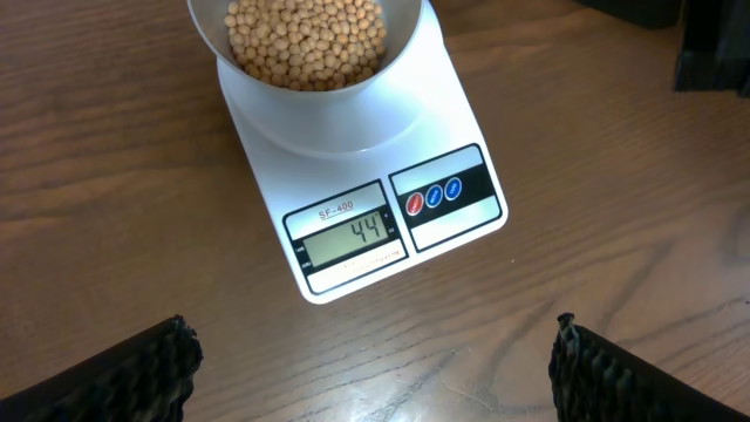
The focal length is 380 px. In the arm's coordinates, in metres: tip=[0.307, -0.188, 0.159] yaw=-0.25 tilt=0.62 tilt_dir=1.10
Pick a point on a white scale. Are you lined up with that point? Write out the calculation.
White scale: pixel (370, 162)
Spot straight below the gripper: (339, 298)
Offset right in the image ~ 0.017 m
Offset up in the image ~ 0.088 m
Image right, in the arm's axes = (cos(yaw), sin(yaw)) = (cos(-0.25), sin(-0.25)) = (0.969, -0.247)
Image up, in the arm's axes = (-sin(yaw), cos(yaw)) = (0.247, 0.969)
Move = offset right * image right + offset up * image up = 0.017 * (0.969, -0.247) + 0.088 * (0.247, 0.969) = (0.038, 0.081) m
Goal = tip + move = (0.307, -0.188) + (0.038, 0.081) = (0.345, -0.107) m
Length of the move = sqrt(0.038**2 + 0.081**2) = 0.089 m
Lined up (within 0.02 m)? 0.089 >= 0.02, so no
